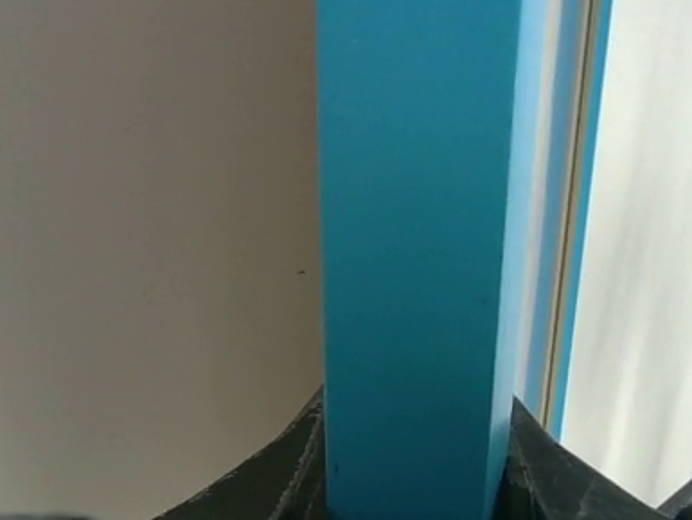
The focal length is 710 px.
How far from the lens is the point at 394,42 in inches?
2.51

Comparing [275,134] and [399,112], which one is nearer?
[399,112]

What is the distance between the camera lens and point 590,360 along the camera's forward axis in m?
0.469

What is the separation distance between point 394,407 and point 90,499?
18.4 cm

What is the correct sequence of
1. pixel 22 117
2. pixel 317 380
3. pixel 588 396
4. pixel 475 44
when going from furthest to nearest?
pixel 588 396
pixel 317 380
pixel 22 117
pixel 475 44

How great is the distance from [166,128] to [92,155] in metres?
0.024

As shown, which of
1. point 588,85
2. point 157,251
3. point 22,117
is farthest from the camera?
point 588,85

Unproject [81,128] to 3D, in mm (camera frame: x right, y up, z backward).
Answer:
(-71, 35, -203)

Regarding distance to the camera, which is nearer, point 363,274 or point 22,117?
point 363,274

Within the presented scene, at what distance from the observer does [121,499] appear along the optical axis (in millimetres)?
236

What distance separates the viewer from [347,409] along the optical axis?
0.259 ft

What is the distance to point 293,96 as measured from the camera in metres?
0.247

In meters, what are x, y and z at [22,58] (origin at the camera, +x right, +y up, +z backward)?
(-0.080, 0.050, -0.189)

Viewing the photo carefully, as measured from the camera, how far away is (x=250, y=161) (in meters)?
0.242

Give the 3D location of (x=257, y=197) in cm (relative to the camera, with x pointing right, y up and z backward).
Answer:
(-2.9, 2.1, -24.7)

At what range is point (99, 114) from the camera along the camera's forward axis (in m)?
0.205

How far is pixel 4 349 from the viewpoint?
201 mm

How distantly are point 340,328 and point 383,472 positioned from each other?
0.019 meters

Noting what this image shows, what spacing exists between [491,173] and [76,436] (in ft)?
0.631

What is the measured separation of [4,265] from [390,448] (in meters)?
0.152

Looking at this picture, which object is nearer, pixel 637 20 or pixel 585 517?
pixel 585 517

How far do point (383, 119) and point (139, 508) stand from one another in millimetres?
213

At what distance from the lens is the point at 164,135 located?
8.65 inches
